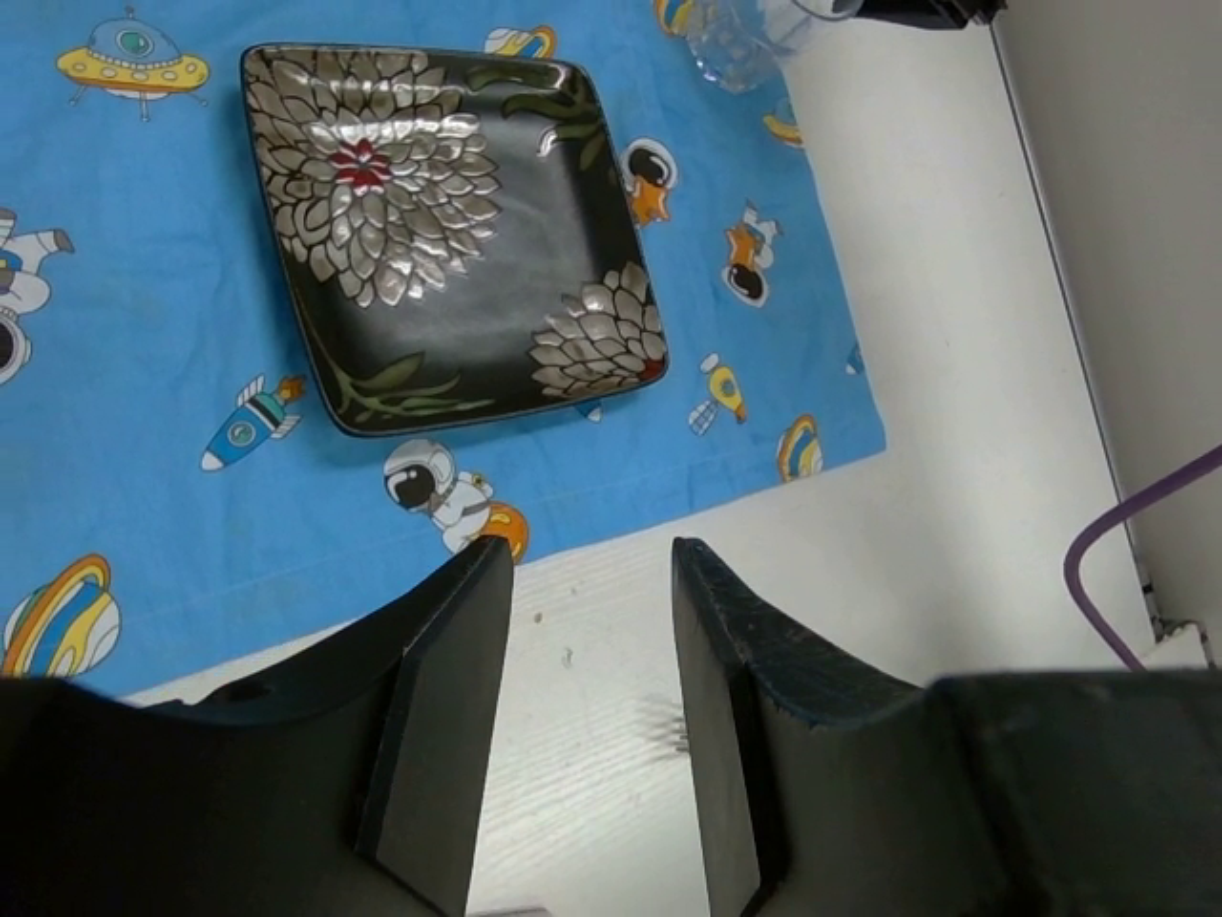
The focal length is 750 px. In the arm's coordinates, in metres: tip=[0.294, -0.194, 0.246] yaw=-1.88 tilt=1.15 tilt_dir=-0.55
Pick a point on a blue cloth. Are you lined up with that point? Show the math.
Blue cloth: at (163, 562)
Spot straight below the gripper: (371, 593)
Offset right in the image ≈ -0.088 m
Offset up in the image ≈ 0.012 m
Image right, in the arm's axes = (cos(yaw), sin(yaw)) = (cos(-1.88), sin(-1.88)) = (-0.304, -0.953)
Image up, in the arm's axes = (-sin(yaw), cos(yaw)) = (0.953, -0.304)
Move = offset right × image right + offset up × image up = -0.088 × (-0.304, -0.953) + 0.012 × (0.953, -0.304) = (0.038, 0.080) m
Goal = tip + move = (0.294, -0.194) + (0.038, 0.080) = (0.332, -0.114) m
Distance to move = √(0.038² + 0.080²) = 0.089 m
Lined up (within 0.02 m)? 0.089 ≥ 0.02, so no
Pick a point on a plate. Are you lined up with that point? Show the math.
Plate: at (451, 214)
Spot straight below the gripper: (371, 593)
Offset right in the image ≈ 0.024 m
Offset up in the image ≈ 0.194 m
Image right, in the arm's axes = (cos(yaw), sin(yaw)) = (cos(-1.88), sin(-1.88)) = (-0.304, -0.953)
Image up, in the arm's axes = (-sin(yaw), cos(yaw)) = (0.953, -0.304)
Move = offset right × image right + offset up × image up = 0.024 × (-0.304, -0.953) + 0.194 × (0.953, -0.304) = (0.178, -0.082) m
Goal = tip + move = (0.294, -0.194) + (0.178, -0.082) = (0.472, -0.276) m
Distance to move = √(0.178² + (-0.082)²) = 0.196 m
Lined up (within 0.02 m)? 0.196 ≥ 0.02, so no
